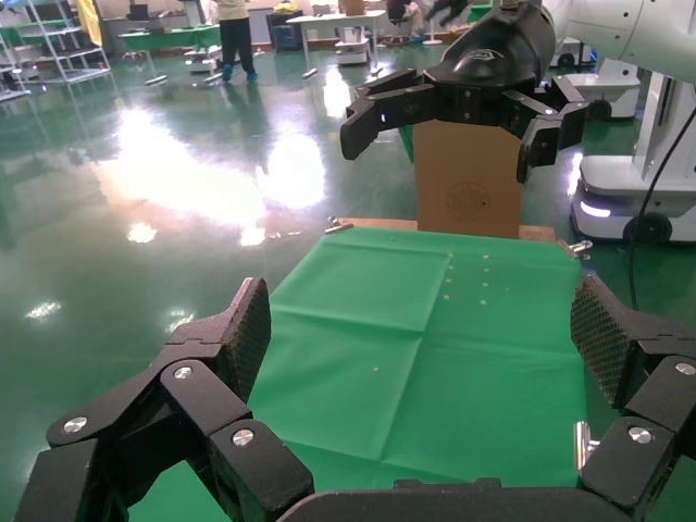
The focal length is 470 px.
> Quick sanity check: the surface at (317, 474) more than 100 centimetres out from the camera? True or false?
False.
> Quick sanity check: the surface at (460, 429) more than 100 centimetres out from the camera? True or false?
False.
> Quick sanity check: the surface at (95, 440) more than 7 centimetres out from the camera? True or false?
True.
